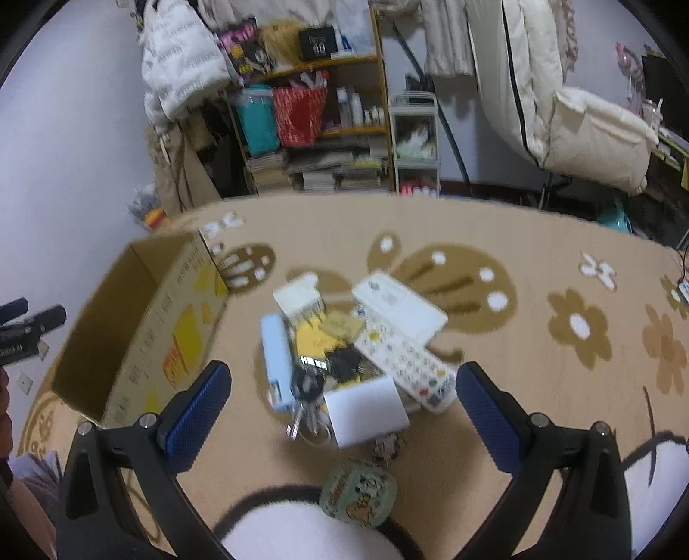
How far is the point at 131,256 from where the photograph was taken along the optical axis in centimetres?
29.6

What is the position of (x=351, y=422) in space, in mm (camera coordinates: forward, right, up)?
(194, 7, -110)

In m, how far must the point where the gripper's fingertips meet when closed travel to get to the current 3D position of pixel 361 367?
0.131

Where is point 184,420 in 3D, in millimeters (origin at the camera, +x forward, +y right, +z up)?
(65, -50, -42)

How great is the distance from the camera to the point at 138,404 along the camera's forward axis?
165 mm

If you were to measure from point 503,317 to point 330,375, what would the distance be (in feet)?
0.655

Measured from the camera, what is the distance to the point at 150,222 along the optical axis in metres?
1.043

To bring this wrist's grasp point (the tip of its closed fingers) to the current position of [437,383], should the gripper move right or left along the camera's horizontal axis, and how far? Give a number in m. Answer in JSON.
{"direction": "right", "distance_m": 0.082}

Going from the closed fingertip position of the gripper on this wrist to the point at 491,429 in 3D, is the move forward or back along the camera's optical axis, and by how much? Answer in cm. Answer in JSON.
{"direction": "back", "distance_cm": 5.9}

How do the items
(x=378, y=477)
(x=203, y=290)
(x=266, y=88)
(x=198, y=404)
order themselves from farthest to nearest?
1. (x=266, y=88)
2. (x=203, y=290)
3. (x=378, y=477)
4. (x=198, y=404)

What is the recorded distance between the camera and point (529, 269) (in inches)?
11.88

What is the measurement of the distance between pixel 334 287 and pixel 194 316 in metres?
0.176

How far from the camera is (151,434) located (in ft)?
0.178

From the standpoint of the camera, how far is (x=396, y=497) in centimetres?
16.1

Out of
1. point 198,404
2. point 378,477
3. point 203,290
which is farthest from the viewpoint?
point 203,290

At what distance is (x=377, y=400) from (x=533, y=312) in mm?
212

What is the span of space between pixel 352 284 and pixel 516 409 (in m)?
0.278

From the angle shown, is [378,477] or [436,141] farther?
[436,141]

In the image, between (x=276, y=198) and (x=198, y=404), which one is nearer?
(x=198, y=404)

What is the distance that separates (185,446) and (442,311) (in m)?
0.276

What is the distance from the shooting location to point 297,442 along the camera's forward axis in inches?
8.26

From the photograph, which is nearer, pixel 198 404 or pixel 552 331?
pixel 198 404

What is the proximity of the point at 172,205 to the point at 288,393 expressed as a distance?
1242 mm

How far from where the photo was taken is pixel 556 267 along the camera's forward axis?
295 millimetres

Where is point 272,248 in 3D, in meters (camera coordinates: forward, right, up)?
(0.409, -0.112, 0.060)

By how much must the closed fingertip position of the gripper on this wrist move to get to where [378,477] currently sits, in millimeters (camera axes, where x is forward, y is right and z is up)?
(32, 26, -108)

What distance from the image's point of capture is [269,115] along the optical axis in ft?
2.912
